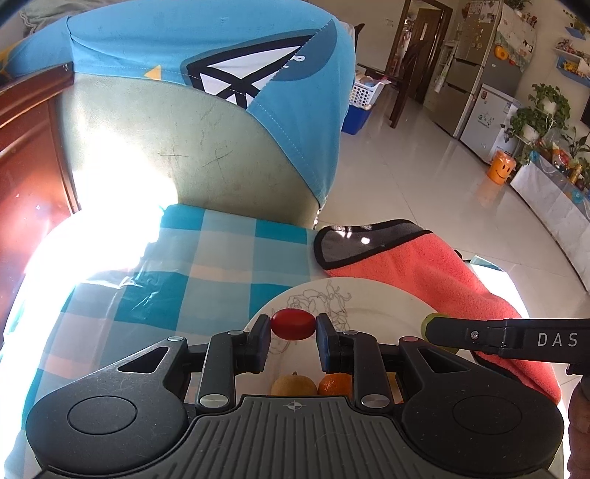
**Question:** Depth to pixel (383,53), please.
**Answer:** Approximately 336.1 centimetres.

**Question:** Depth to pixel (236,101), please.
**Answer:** Approximately 21.3 centimetres.

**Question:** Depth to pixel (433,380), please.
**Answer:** Approximately 6.5 centimetres.

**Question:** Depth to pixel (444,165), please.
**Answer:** Approximately 166.5 centimetres.

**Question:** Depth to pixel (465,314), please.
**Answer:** Approximately 22.2 centimetres.

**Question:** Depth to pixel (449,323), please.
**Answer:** Approximately 15.1 centimetres.

